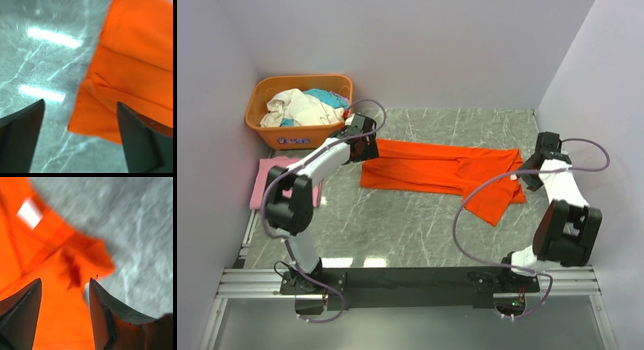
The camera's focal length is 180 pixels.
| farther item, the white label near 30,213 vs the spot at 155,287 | The spot at 155,287. |
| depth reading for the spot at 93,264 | 9 in. |
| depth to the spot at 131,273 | 9 in. |
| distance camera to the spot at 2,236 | 9 in. |
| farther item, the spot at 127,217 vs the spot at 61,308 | The spot at 61,308. |
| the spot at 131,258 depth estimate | 9 in. |
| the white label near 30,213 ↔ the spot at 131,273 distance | 6 in. |
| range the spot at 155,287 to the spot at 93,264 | 3 in. |
